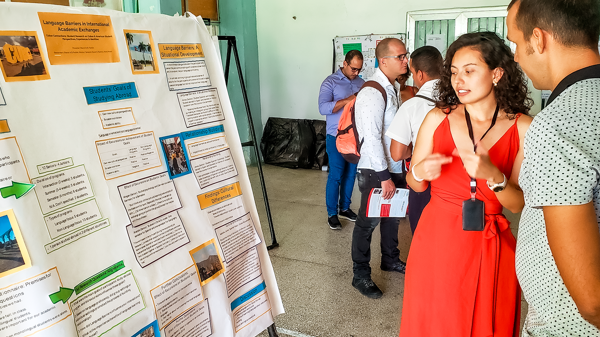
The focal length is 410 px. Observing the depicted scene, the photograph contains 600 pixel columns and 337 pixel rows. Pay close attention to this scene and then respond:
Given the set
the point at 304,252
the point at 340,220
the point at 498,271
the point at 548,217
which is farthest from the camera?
the point at 340,220

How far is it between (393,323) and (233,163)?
4.82 ft

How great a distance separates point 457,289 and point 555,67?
81 cm

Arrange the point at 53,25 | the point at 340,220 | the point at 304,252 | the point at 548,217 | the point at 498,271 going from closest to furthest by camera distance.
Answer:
the point at 548,217
the point at 53,25
the point at 498,271
the point at 304,252
the point at 340,220

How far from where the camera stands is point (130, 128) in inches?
42.1

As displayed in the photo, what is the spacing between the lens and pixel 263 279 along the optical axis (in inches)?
57.0

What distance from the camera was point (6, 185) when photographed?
0.82 meters

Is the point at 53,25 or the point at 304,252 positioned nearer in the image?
the point at 53,25

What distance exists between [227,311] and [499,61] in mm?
1249

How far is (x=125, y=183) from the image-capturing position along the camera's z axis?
1030 mm

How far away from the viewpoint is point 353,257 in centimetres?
262

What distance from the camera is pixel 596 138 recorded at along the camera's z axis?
0.74 meters

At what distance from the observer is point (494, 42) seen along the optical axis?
1448 millimetres

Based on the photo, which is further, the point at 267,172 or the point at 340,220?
the point at 267,172

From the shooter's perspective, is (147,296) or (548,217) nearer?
(548,217)

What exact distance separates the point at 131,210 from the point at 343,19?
5122mm

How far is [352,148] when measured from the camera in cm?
276

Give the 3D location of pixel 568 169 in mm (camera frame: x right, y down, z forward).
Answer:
(485, 1, 736)

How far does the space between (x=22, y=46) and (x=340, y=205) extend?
339cm

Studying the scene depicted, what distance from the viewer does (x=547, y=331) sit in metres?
0.90

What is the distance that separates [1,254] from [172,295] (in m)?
0.42

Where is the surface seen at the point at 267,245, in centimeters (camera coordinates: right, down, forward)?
(-26, 62, 337)

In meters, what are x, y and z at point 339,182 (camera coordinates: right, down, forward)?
(0.38, 0.13, 3.89)
